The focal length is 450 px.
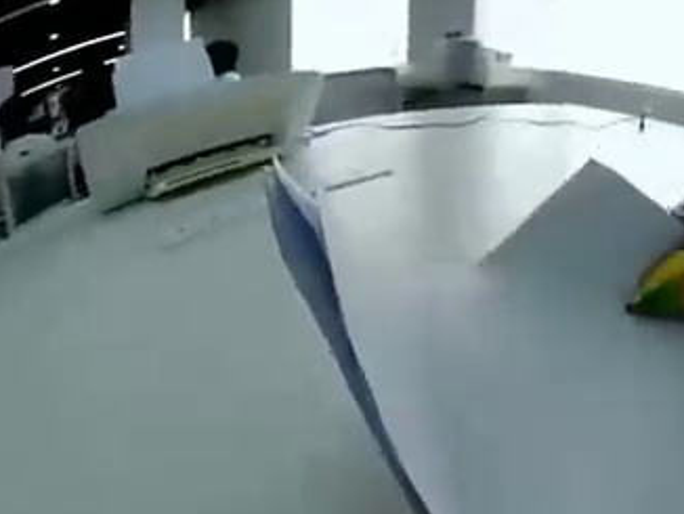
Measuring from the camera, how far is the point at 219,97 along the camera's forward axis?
673mm

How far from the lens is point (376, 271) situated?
0.287 metres

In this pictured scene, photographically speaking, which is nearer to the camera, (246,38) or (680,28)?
(680,28)

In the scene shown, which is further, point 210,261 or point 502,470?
point 210,261

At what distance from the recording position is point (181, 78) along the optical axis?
86.6 cm

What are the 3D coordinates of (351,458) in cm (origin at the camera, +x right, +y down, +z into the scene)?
(0.1, 7.2, 14.9)

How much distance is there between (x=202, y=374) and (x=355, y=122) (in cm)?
99.3

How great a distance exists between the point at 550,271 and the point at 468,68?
2.281 meters

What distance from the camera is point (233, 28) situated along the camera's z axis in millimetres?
5280

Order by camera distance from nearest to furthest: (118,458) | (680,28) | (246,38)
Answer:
(118,458) < (680,28) < (246,38)

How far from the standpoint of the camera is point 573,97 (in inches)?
87.27

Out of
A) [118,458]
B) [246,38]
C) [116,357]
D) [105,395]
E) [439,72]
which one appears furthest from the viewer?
[246,38]

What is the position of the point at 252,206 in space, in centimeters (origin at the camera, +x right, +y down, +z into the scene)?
(-9.9, -5.7, 48.0)

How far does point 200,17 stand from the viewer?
6.062 metres

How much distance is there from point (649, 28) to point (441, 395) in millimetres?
2505

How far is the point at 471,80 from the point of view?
221.8cm

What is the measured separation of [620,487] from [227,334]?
208 millimetres

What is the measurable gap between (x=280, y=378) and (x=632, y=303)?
191 millimetres

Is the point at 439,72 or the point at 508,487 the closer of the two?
the point at 508,487

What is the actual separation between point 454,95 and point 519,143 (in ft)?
5.919

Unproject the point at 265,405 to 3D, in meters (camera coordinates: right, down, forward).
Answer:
(-0.035, 0.062, 0.184)

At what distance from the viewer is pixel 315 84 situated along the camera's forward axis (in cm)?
75.0

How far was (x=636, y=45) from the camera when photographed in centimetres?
180.4
